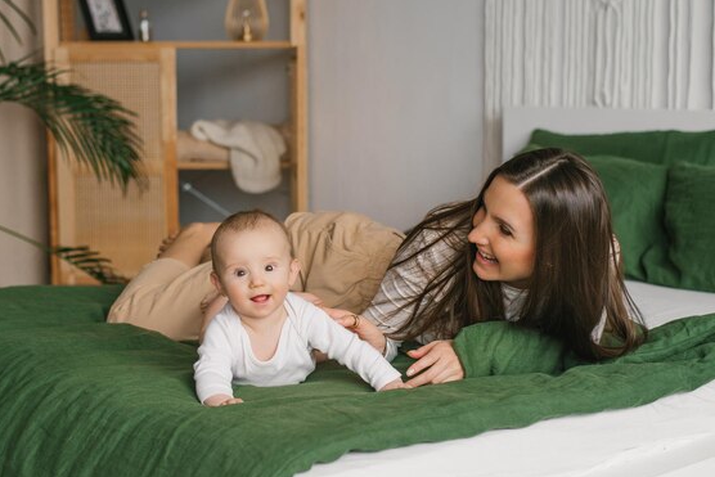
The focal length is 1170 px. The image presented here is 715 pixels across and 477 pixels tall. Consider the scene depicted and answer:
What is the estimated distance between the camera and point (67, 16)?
4.93 m

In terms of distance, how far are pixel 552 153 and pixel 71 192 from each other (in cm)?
317

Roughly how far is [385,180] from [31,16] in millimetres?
1627

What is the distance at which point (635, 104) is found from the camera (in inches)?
143

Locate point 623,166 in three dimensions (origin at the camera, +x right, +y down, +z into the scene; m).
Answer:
(0.72, -0.19, 3.18)

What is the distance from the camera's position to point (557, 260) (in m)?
1.97

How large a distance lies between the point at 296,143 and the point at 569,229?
3.09 metres

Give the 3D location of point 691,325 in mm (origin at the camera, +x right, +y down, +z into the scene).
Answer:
(581, 152, 2045)

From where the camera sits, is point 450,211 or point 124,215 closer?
point 450,211

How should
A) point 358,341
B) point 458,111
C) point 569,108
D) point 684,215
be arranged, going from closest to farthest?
point 358,341, point 684,215, point 569,108, point 458,111

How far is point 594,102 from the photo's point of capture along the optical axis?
382 cm

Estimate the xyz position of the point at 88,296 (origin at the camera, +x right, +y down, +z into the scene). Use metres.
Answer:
(-0.63, 0.14, 2.74)

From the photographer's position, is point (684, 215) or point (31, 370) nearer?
point (31, 370)

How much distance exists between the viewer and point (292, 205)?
16.7ft

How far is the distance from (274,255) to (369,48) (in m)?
3.31

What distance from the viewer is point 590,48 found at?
383 centimetres

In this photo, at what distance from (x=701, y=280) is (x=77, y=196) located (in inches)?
110

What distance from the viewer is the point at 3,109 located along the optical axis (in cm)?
456

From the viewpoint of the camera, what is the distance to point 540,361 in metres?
2.02

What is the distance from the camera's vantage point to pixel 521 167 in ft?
6.60

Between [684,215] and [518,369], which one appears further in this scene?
[684,215]

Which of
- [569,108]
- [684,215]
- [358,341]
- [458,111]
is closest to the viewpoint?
[358,341]

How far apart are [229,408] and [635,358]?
71cm
